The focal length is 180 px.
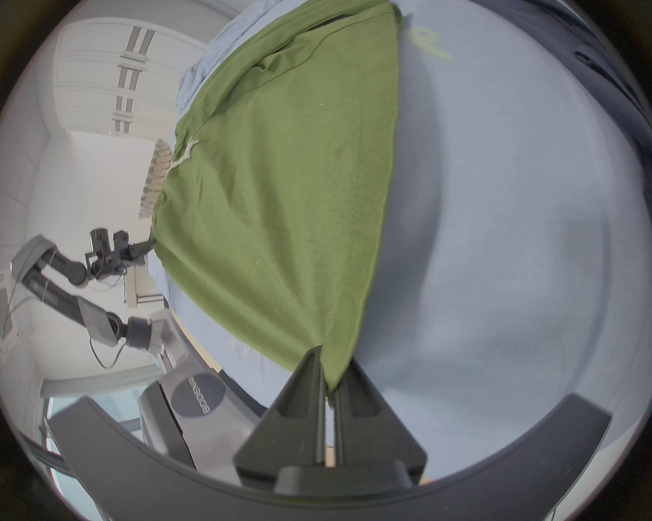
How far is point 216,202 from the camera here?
0.148m

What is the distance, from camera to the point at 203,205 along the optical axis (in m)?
0.162
